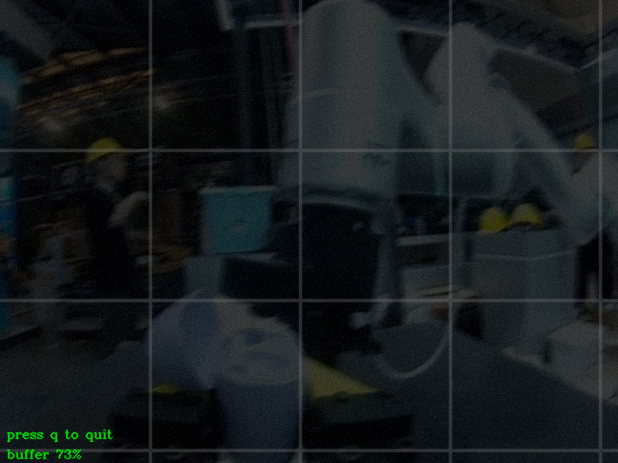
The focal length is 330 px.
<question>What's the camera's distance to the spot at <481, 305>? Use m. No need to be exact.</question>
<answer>~2.1 meters</answer>
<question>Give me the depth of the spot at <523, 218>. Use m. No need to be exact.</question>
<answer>~1.8 meters</answer>
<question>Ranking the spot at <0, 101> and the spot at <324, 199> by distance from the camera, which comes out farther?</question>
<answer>the spot at <0, 101></answer>
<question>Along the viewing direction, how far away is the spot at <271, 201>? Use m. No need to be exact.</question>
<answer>~1.6 meters</answer>
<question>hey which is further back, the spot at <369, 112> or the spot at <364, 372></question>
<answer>the spot at <364, 372></answer>
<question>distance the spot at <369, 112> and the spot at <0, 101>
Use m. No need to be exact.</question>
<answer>~3.7 meters</answer>
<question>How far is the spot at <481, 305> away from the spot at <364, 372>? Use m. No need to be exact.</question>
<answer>~2.0 meters</answer>
